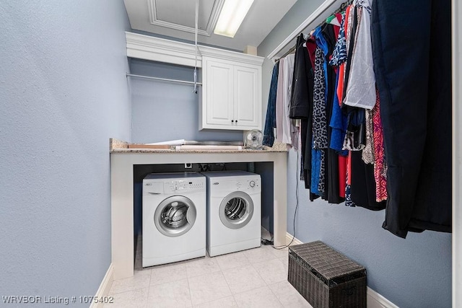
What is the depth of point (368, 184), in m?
0.856
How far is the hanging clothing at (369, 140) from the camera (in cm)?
77.1
